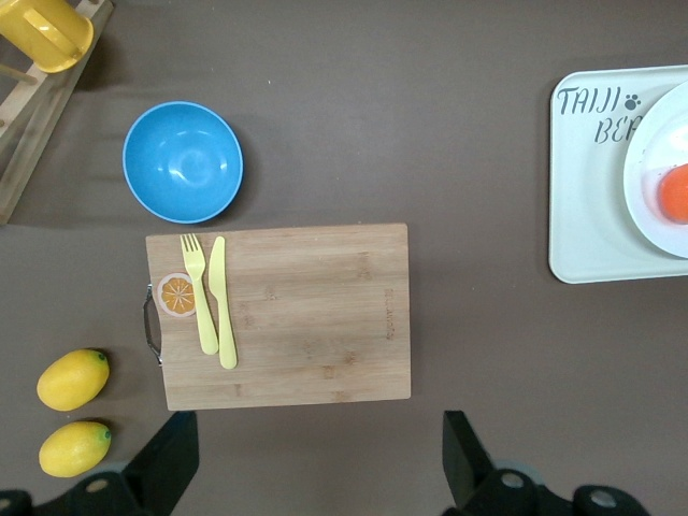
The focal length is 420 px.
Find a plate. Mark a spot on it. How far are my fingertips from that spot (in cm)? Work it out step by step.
Where the fingertips would meet: at (321, 420), depth ≈ 16.4 cm
Plate: at (658, 147), depth ≈ 53.3 cm
Ahead = object depth - fingertip depth = 53.3 - 16.4 = 36.9 cm
Right of the fingertips ≈ 41.2 cm
Down from the fingertips ≈ -21.1 cm
Distance = √(ahead² + right² + down²) = √(36.9² + 41.2² + (-21.1)²) = 59.2 cm
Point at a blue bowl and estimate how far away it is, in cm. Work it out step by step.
Position in the image: (183, 163)
Opposite edges: (182, 101), (182, 223)
Span in pixels = 223 - 101 = 122 px
Real span ≈ 13.5 cm
Depth = focal length · real span / span in pixels = 420 · 13.5 / 122 = 46.5 cm
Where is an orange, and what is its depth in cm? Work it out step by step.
Position in the image: (175, 289)
Opposite edges: (175, 273), (175, 316)
Span in pixels = 316 - 273 = 43 px
Real span ≈ 5.6 cm
Depth = focal length · real span / span in pixels = 420 · 5.6 / 43 = 54.7 cm
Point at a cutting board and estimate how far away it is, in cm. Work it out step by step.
Position in the image: (318, 295)
Opposite edges: (160, 322), (409, 311)
Span in pixels = √((409 - 160)² + (322 - 311)²) = 249 px
Real span ≈ 32.3 cm
Depth = focal length · real span / span in pixels = 420 · 32.3 / 249 = 54.5 cm
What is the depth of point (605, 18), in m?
0.505
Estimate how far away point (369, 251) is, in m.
0.529
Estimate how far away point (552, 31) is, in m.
0.506
